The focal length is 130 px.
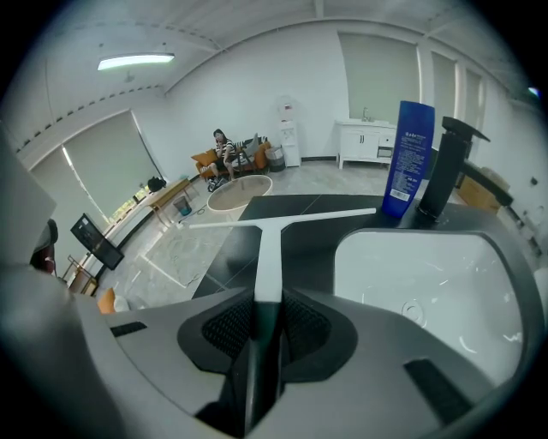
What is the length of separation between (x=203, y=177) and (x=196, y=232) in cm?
185.4

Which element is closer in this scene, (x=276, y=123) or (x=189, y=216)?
(x=189, y=216)

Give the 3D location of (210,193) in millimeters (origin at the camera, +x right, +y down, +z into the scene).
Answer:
(-1165, -573, 2306)

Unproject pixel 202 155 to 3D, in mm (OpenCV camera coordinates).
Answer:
(-1536, -1516, 2502)

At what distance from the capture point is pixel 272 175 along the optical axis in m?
2.30

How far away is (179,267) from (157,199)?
4.431 feet

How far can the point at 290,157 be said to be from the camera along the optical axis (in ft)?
7.54

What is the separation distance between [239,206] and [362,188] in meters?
1.60

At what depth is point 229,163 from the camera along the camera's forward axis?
2.18 metres

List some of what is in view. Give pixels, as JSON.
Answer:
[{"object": "squeegee", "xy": [267, 237]}]

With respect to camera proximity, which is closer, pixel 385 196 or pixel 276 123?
pixel 385 196

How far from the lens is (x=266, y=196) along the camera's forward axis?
30.9 cm

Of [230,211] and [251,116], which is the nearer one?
[230,211]

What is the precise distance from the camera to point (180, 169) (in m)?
2.94

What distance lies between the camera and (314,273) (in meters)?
0.15

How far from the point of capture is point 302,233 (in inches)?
7.92

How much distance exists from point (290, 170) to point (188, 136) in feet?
9.51

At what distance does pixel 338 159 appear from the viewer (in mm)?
2193
